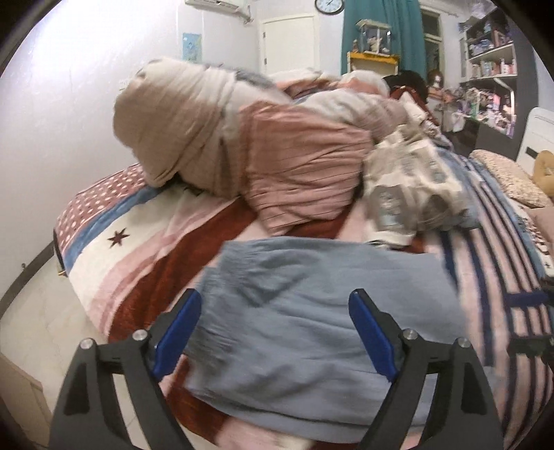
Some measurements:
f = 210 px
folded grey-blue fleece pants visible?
yes
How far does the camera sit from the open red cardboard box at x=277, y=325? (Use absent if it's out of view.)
absent
